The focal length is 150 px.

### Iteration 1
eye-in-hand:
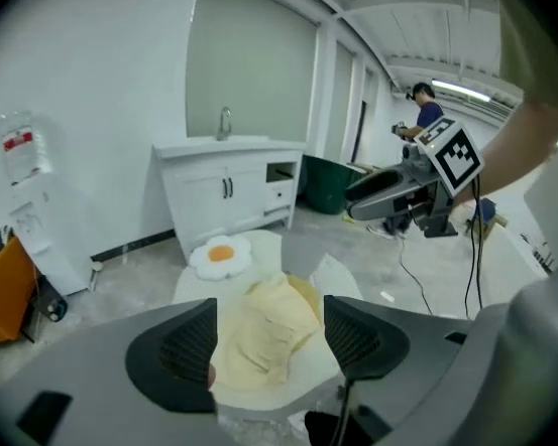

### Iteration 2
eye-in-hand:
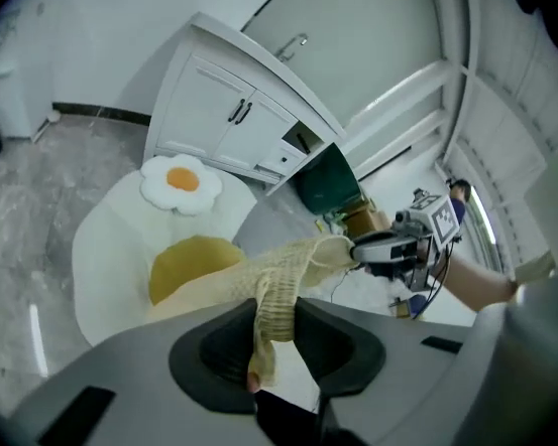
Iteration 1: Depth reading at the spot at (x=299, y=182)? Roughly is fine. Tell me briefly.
70 inches or so.
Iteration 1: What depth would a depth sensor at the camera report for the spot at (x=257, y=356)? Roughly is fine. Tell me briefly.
15 inches, roughly.
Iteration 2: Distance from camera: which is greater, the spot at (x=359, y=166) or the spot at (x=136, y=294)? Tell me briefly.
The more distant is the spot at (x=359, y=166).
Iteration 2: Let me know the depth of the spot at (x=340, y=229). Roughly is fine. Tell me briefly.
Around 83 inches.
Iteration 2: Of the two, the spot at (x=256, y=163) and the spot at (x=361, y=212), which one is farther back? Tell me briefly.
The spot at (x=361, y=212) is the farther one.
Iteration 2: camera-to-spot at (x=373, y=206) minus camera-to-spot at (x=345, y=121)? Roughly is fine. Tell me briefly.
29 inches behind.
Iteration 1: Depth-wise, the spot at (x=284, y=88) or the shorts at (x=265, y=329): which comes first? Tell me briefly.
The shorts at (x=265, y=329) are in front.
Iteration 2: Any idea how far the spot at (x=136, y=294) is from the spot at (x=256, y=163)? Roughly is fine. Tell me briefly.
I'd say 35 inches.
